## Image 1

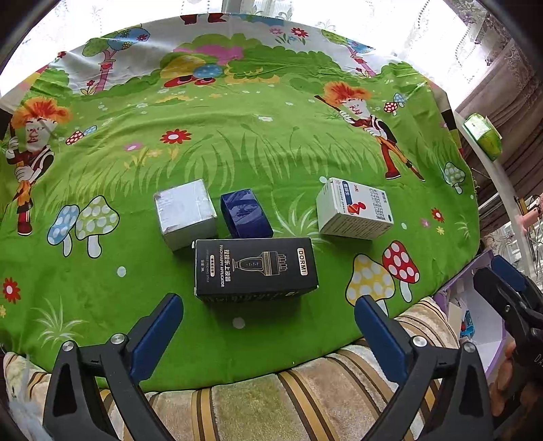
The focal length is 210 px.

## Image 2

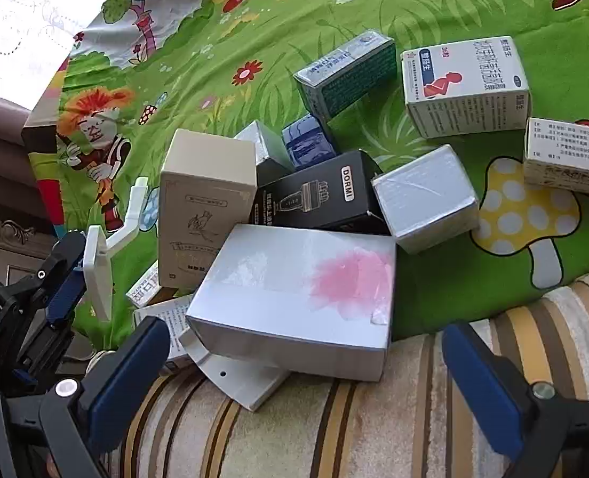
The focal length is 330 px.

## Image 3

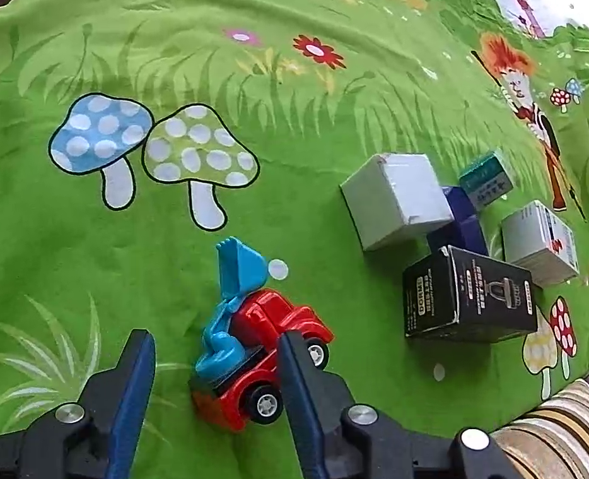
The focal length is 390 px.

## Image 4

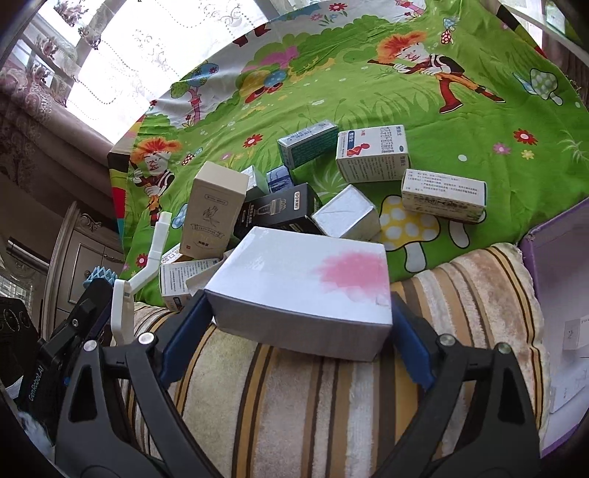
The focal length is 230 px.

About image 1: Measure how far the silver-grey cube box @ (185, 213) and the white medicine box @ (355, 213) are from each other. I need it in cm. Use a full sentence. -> The silver-grey cube box @ (185, 213) and the white medicine box @ (355, 213) are 13.8 cm apart.
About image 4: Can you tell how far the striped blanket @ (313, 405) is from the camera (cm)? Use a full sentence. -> The depth of the striped blanket @ (313, 405) is 9.0 cm.
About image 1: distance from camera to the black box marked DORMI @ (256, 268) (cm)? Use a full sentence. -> Judging by eye, the black box marked DORMI @ (256, 268) is 13.5 cm from the camera.
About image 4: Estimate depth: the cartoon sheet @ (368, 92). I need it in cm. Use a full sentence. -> In camera coordinates, the cartoon sheet @ (368, 92) has a depth of 28.6 cm.
